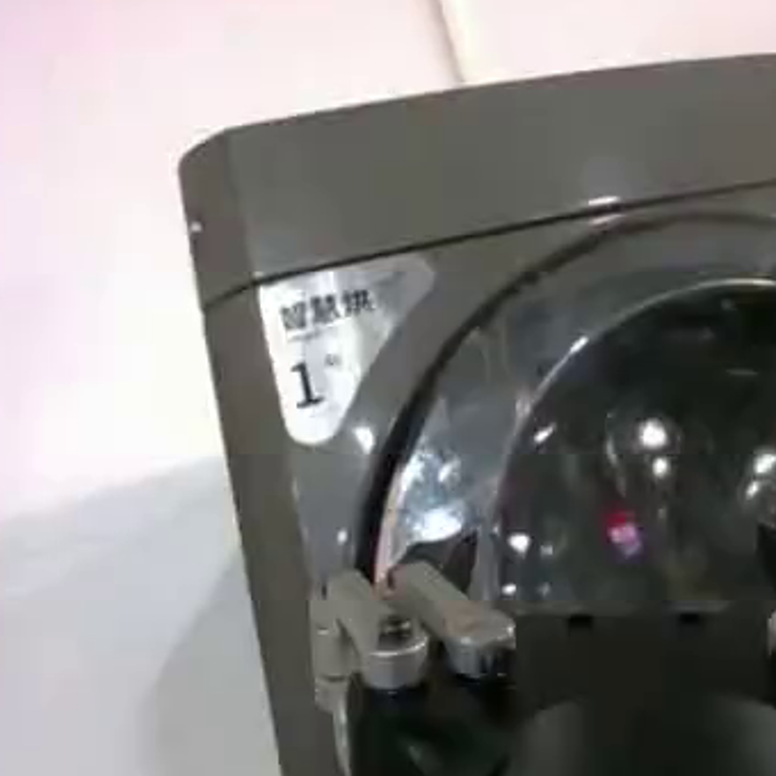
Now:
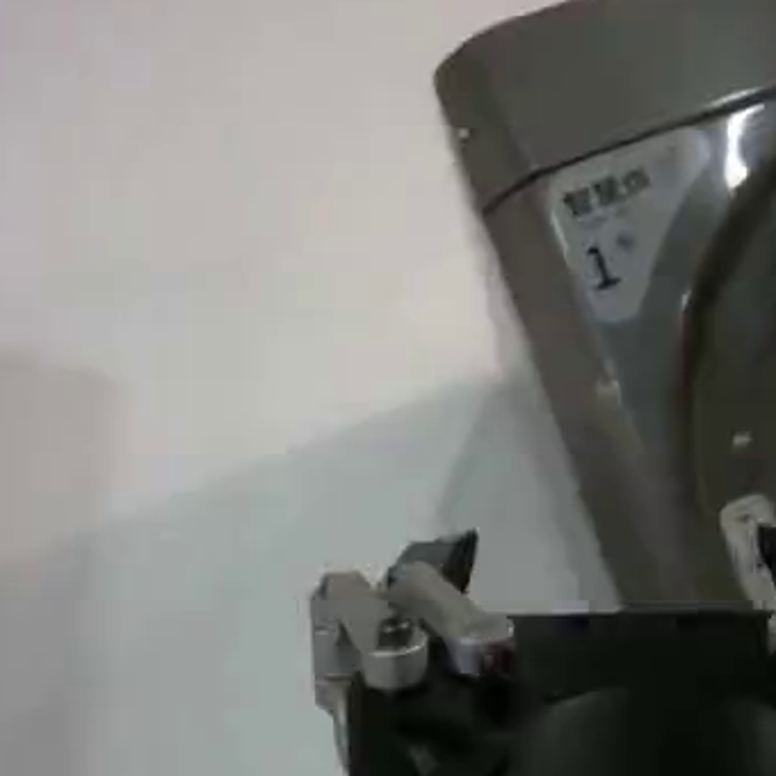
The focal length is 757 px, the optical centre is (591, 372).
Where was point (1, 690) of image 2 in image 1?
out of view
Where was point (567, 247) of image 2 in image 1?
[275, 360]
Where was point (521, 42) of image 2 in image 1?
[269, 146]
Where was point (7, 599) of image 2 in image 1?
out of view
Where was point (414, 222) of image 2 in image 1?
hidden
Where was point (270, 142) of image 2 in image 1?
[95, 169]
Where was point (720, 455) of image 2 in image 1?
hidden
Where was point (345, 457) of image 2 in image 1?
[124, 510]
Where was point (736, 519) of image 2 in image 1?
hidden
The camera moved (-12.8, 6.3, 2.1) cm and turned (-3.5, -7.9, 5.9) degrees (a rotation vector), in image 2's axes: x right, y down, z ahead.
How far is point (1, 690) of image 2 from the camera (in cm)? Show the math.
Match in image 1: out of view, so can't triangulate
Depth ≈ 109.3 cm
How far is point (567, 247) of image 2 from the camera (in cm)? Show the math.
Match in image 1: (275, 360)
Lens distortion: small
Corrected for the turn = (275, 360) rotated by (3.5, 7.9, -5.9) degrees = (389, 341)
Shift in x = 389 − 567 = -178 px
Pixels from centre = 389 − 591 = -202 px
Depth = (focal length × move right − pixels from centre × move ahead) ÷ shift = (757 × (-12.8) − (-202) × 2.1) ÷ (-178) = (-9689.6 − (-424.2)) ÷ (-178) = -9265.4 ÷ (-178) = 52.1 cm
